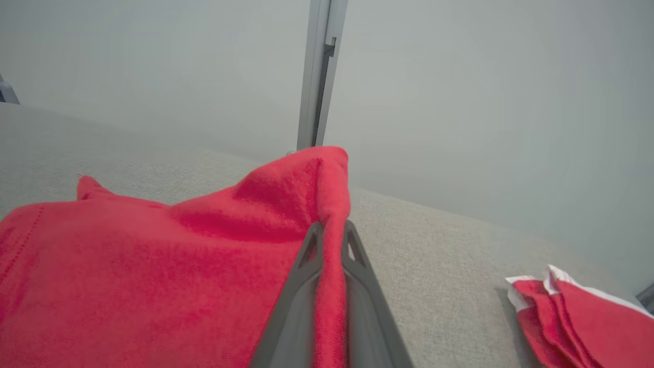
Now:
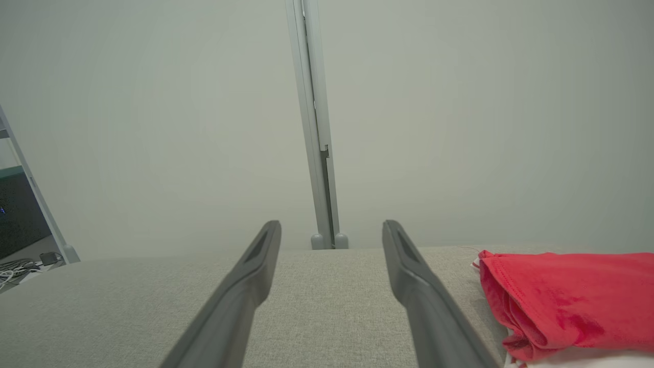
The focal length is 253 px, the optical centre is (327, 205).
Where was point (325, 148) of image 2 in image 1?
[331, 42]
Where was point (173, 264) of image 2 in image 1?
[92, 130]
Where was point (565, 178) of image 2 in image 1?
[586, 173]
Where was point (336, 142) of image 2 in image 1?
[345, 37]
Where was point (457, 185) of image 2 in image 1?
[469, 141]
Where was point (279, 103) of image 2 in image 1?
out of view
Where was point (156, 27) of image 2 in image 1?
out of view
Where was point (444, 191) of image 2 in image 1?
[452, 144]
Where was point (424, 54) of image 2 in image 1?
out of view
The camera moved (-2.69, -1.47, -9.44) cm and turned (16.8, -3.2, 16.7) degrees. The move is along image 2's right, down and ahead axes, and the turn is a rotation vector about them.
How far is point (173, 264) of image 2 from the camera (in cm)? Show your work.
Match in image 1: (92, 130)
Lens distortion: too large to triangulate
Depth by eye: about 44.5 cm
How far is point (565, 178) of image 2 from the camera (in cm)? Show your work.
Match in image 1: (586, 173)
Lens distortion: too large to triangulate
Depth by eye: about 59.8 cm
